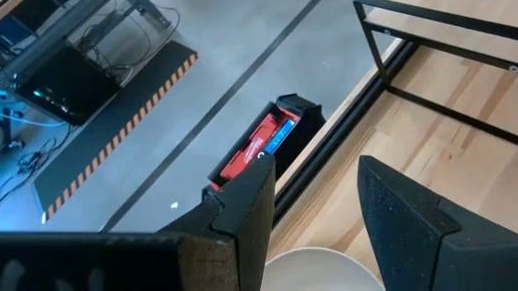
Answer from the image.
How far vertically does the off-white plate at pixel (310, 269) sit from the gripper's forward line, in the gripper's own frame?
down 10.1 in

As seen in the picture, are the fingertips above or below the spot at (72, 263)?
above

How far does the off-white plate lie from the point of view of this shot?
15.4 in

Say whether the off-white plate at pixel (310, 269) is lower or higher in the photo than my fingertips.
lower

